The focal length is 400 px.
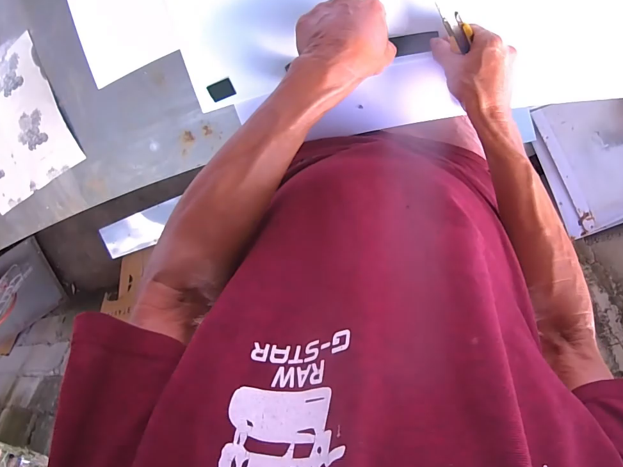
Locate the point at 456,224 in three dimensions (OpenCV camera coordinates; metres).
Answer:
(0.104, -0.007, 0.271)

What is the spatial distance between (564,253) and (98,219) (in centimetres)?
181.7

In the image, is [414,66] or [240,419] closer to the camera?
[240,419]

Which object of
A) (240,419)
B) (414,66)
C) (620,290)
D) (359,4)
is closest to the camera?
(240,419)

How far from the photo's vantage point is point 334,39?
0.956ft

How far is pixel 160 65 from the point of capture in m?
0.45

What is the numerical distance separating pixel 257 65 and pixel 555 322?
0.44 metres

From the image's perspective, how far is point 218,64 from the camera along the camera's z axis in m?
0.45

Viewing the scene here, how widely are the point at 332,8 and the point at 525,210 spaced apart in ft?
0.85

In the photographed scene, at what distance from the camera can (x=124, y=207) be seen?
1615mm

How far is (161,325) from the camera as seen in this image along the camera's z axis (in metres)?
0.27

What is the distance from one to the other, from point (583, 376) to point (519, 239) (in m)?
0.15

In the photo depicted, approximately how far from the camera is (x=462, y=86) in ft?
1.13

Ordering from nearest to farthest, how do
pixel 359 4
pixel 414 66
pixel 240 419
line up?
pixel 240 419 → pixel 359 4 → pixel 414 66

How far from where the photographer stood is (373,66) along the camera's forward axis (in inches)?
12.07

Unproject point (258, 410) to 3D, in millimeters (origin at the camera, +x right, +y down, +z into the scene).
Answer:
(-29, 89, 186)

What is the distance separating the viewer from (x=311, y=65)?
293 millimetres

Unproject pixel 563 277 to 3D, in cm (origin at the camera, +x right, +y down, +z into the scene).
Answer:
(23.6, 4.1, 31.5)

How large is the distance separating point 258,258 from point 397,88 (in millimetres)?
283

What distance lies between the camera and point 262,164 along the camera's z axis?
0.983 ft

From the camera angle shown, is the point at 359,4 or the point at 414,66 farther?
the point at 414,66

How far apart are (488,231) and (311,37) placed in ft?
0.74
